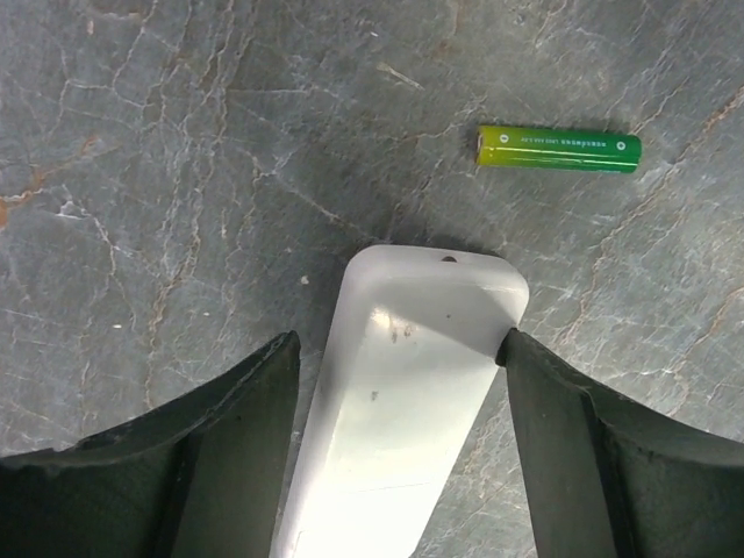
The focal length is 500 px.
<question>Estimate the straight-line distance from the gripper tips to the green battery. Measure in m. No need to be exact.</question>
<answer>0.07</answer>
